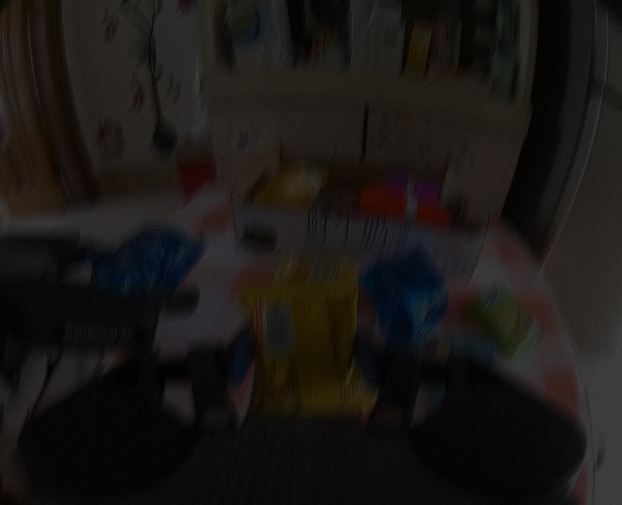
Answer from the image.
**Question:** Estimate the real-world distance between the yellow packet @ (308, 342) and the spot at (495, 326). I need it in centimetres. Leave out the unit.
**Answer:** 21.0

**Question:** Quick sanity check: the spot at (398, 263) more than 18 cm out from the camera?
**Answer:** Yes.

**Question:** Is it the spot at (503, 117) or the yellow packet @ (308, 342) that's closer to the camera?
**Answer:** yellow packet @ (308, 342)

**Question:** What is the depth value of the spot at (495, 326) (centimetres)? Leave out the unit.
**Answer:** 23.4

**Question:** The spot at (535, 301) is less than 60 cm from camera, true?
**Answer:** Yes.

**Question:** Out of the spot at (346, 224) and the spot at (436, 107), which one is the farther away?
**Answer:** spot at (436, 107)

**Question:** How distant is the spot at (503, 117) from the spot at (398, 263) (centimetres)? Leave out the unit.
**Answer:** 32.7

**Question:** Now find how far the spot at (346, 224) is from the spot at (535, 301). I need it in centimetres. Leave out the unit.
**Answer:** 25.7

